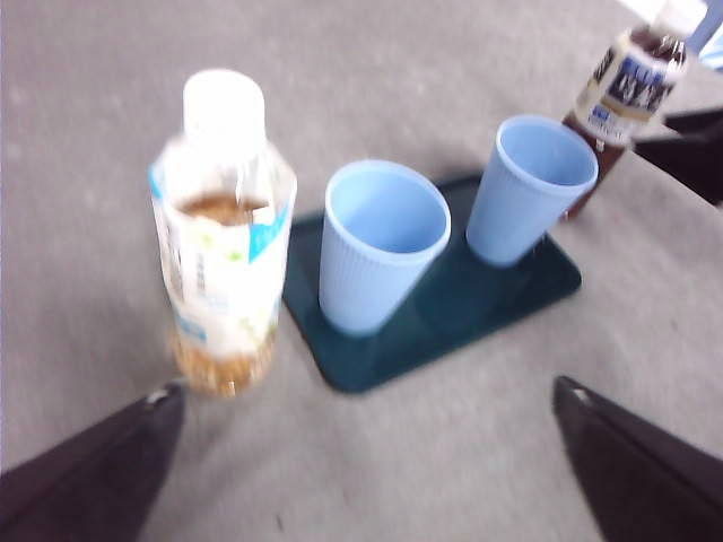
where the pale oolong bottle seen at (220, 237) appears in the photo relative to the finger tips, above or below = above
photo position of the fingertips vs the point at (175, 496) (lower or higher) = higher
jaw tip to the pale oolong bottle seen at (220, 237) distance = 12.1 centimetres
